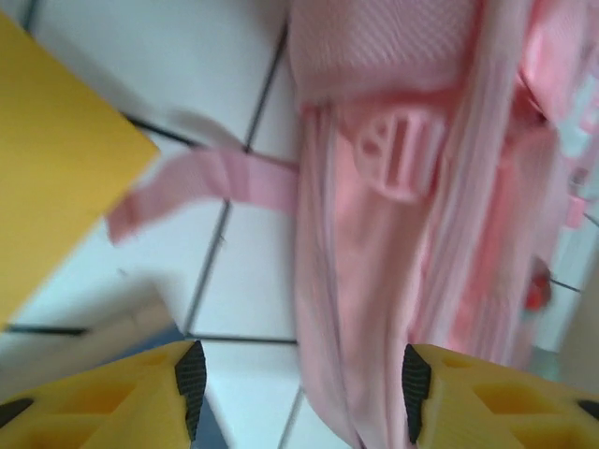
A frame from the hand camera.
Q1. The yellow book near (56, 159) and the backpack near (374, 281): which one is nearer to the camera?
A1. the yellow book

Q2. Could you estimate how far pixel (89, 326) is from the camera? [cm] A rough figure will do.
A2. approximately 17 centimeters

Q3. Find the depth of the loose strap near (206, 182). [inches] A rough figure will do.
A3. approximately 7 inches

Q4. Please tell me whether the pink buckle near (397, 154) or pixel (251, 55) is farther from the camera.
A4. pixel (251, 55)

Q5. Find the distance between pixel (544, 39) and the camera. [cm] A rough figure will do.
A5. approximately 15 centimeters

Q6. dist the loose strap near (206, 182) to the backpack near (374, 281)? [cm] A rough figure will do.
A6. approximately 9 centimeters

